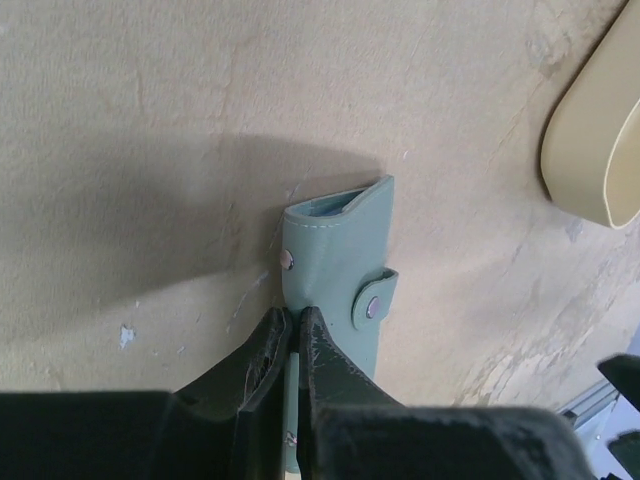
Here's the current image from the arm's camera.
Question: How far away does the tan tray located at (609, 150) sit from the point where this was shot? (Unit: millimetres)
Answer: I'd estimate 227 millimetres.

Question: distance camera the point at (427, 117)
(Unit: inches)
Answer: About 7.8 inches from the camera.

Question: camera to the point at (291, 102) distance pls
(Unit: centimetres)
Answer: Estimated at 15.4 centimetres.

